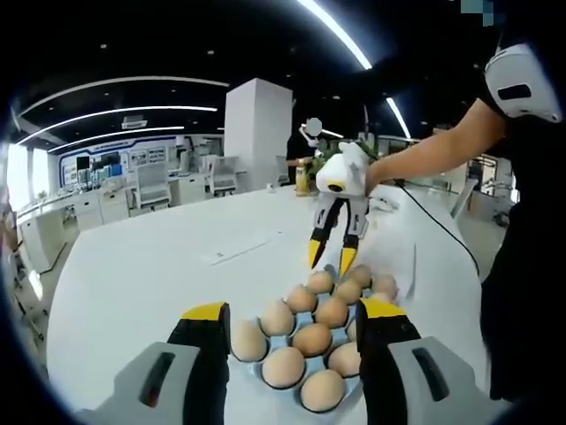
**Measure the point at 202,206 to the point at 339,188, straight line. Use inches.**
The estimated distance from the point at 339,188 to the point at 202,206 is 29.7 inches.

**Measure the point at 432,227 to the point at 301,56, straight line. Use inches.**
The estimated distance from the point at 301,56 to the point at 432,227 is 125.9 inches.

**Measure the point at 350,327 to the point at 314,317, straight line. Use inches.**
The estimated distance from the point at 314,317 to the point at 350,327 is 1.9 inches.

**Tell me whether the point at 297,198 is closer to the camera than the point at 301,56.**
yes

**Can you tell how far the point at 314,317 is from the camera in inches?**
The point at 314,317 sits 8.4 inches from the camera.

